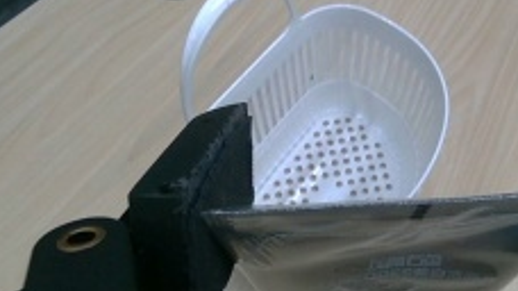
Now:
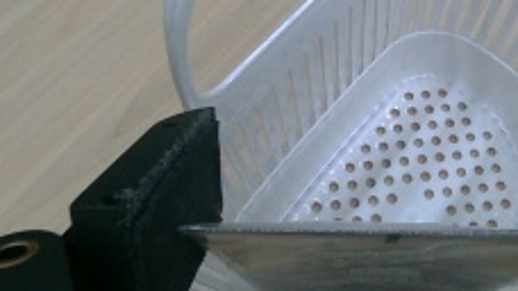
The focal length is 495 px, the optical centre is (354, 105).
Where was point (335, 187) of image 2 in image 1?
[277, 184]
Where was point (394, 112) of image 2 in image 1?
[316, 134]
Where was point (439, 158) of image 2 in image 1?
[346, 161]
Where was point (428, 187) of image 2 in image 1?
[338, 180]
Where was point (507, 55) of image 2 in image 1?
[381, 92]
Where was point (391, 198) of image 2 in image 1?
[315, 188]
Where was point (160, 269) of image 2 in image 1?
on the gripper
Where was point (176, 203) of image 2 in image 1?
on the gripper
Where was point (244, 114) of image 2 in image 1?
hidden
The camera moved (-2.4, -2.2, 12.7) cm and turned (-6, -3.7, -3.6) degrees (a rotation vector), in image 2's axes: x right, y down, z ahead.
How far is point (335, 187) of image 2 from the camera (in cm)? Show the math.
Same point in image 1: (277, 184)
Lens distortion: small
With the camera's turn undone = (277, 184) rotated by (6, 3.7, 3.6) degrees = (307, 127)
Shift in y = 127 - 187 = -60 px
Pixels from centre = 127 - 105 = 22 px
Depth = (focal length * move down - pixels from centre * move ahead) / shift = (495 * (-2.2) - 22 * 12.7) / (-60) = (-1089 - 279.4) / (-60) = -1368.4 / (-60) = 22.8 cm
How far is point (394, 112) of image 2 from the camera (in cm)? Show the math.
Same point in image 1: (316, 134)
Lens distortion: small
With the camera's turn undone = (316, 134) rotated by (6, 3.7, 3.6) degrees = (348, 81)
Shift in x = 348 - 394 = -46 px
Pixels from centre = 348 - 354 = -6 px
Depth = (focal length * move right - pixels from centre * move ahead) / shift = (495 * (-2.4) - (-6) * 12.7) / (-46) = (-1188 - (-76.2)) / (-46) = -1111.8 / (-46) = 24.2 cm
